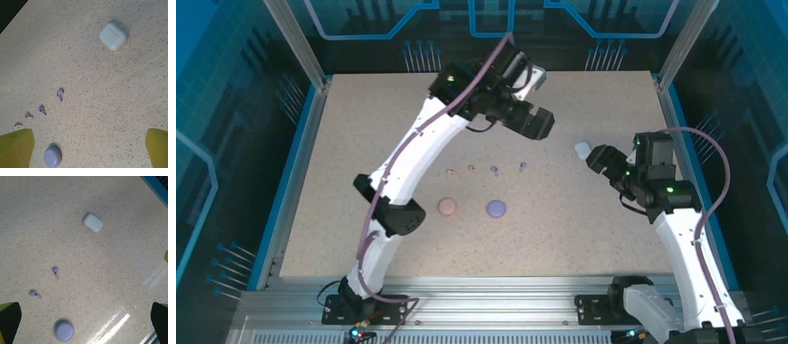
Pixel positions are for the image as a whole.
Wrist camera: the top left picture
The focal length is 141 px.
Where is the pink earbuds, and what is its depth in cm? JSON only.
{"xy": [27, 114], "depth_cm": 42.7}
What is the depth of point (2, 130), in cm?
50.5
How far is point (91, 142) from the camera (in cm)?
30.7
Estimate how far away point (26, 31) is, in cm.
48.6
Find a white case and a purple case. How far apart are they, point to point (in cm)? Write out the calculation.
White case: at (113, 36), depth ≈ 28.1 cm
Purple case: at (52, 157), depth ≈ 33.9 cm
Difference in the image plane ≈ 30.9 cm
Depth difference = 33.9 - 28.1 = 5.8 cm
Distance = √(difference in the image plane² + depth difference²) = √(30.9² + 5.8²) = 31.4 cm
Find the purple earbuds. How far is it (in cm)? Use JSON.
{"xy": [60, 93], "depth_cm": 36.0}
